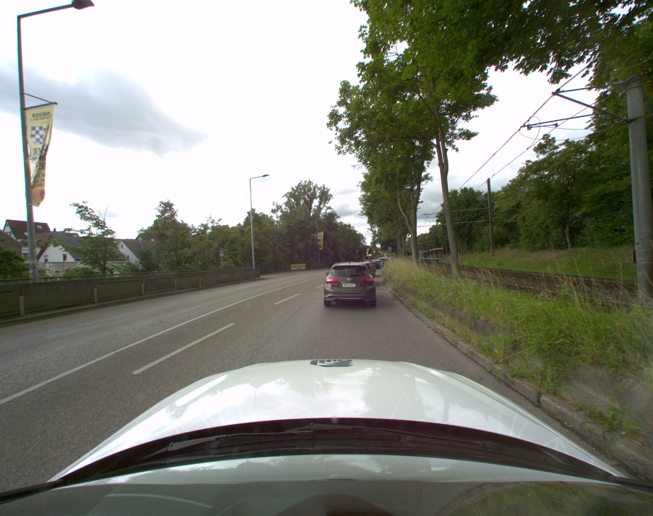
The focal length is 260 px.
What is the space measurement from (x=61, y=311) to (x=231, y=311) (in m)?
5.21

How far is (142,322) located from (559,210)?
2906 cm

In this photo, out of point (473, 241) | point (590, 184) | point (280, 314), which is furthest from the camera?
point (473, 241)

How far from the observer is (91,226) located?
61.4 feet

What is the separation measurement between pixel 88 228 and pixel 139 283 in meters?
12.0

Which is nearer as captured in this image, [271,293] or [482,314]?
[482,314]

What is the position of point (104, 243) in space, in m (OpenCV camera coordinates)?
(-15.64, -1.02, 18.19)

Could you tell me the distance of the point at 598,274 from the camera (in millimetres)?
14703

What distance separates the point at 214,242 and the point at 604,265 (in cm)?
3719

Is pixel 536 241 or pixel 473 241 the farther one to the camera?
pixel 473 241

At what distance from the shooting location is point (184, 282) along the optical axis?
1446 centimetres

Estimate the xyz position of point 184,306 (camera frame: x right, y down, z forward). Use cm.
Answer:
(-523, 175, 946)

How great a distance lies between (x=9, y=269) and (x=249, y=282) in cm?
1205

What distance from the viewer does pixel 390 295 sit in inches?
448

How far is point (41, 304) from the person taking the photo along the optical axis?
7.83 metres

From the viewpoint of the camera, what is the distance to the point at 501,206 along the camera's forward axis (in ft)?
108

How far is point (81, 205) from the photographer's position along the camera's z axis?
16.9 meters

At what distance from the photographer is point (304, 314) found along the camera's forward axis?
7.49 meters

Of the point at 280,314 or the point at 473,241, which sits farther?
the point at 473,241

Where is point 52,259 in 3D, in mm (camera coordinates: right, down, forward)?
(-47910, 321, 45195)

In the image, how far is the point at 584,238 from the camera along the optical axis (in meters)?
20.7

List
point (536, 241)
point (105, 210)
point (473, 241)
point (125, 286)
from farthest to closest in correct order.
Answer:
point (473, 241), point (536, 241), point (105, 210), point (125, 286)

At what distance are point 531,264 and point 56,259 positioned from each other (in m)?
68.8
